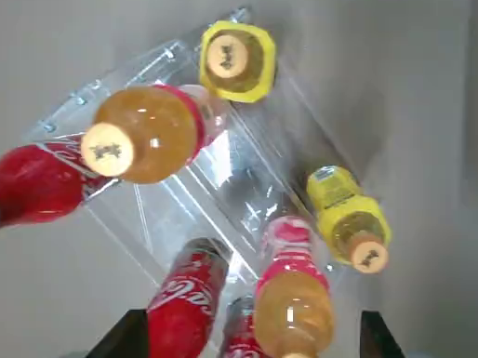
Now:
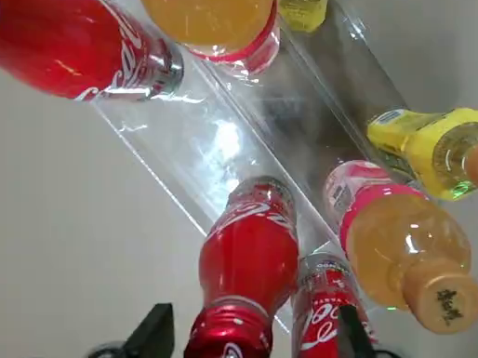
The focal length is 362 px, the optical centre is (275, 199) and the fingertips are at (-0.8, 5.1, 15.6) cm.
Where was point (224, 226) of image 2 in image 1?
[155, 306]
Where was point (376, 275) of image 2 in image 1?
[266, 338]
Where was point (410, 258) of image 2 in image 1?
[286, 331]
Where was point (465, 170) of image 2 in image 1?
[346, 253]
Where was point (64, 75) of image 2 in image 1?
[45, 214]
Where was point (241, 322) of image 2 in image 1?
out of view
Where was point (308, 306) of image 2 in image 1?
[226, 347]
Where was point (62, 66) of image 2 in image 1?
[44, 212]
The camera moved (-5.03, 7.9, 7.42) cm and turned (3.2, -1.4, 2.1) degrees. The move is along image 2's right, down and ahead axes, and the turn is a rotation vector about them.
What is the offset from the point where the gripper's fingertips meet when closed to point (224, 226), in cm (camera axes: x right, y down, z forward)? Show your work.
Match in image 1: (155, 306)
Lens distortion: small
Corrected for the turn = (155, 306) rotated by (-3.2, 1.4, -2.1) degrees = (167, 332)
Disparity in y = 332 - 226 = 106 px
Pixels from centre = 332 - 199 = 133 px
Depth = (focal length × move down - pixels from centre × move ahead) / disparity = (362 × 7.9 - 133 × 7.42) / 106 = (2859.8 - 986.86) / 106 = 1872.94 / 106 = 17.7 cm
Right of the camera = (x - centre x) × depth / focal length = (224 - 275) × 17.7 / 362 = -2.5 cm
Down from the camera = (y - centre y) × depth / focal length = (226 - 199) × 17.7 / 362 = 1.3 cm
Offset = (right, down, depth) - fingertips = (-2.5, 1.3, 17.7) - (-0.8, 5.1, 15.6) = (-1.7, -3.8, 2.1) cm
Between the fingers? no
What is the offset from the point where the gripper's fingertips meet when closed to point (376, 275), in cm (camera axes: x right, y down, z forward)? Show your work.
Match in image 1: (266, 338)
Lens distortion: small
Corrected for the turn = (266, 338) rotated by (-3.2, 1.4, -2.1) degrees = (280, 362)
Disparity in x = 280 - 376 = -96 px
Pixels from centre = 280 - 275 = 5 px
Depth = (focal length × move right - pixels from centre × move ahead) / disparity = (362 × (-5.03) - 5 × 7.42) / (-96) = (-1820.86 - 37.1) / (-96) = -1857.96 / (-96) = 19.4 cm
Right of the camera = (x - centre x) × depth / focal length = (376 - 275) × 19.4 / 362 = 5.4 cm
Down from the camera = (y - centre y) × depth / focal length = (275 - 199) × 19.4 / 362 = 4.1 cm
Offset = (right, down, depth) - fingertips = (5.4, 4.1, 19.4) - (-0.8, 5.1, 15.6) = (6.2, -1.0, 3.8) cm
Between the fingers? no
